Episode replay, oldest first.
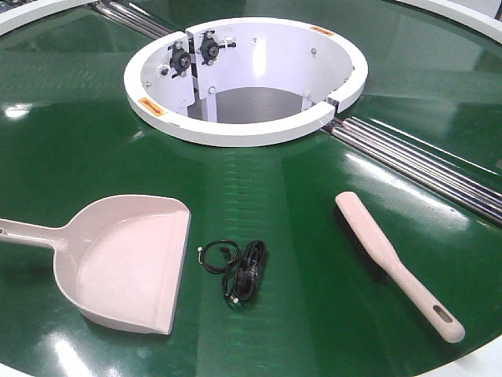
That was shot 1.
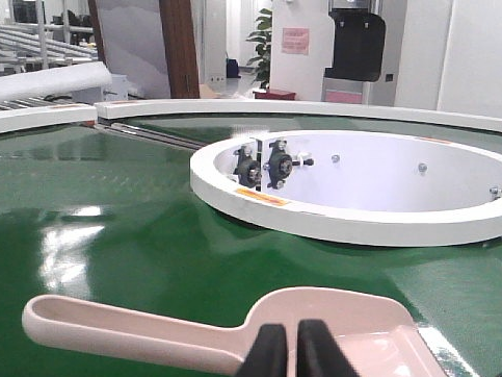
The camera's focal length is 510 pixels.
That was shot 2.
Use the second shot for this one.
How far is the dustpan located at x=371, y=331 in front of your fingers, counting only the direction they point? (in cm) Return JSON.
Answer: {"answer_cm": 27.6}
